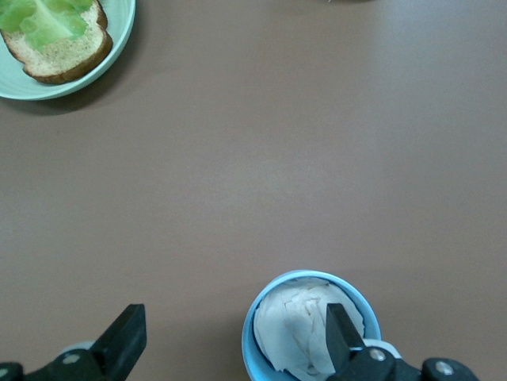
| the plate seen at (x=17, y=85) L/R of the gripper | Left |
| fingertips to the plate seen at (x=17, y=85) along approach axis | 16 cm |
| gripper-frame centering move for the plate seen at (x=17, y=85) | Left by 24 cm and up by 16 cm |
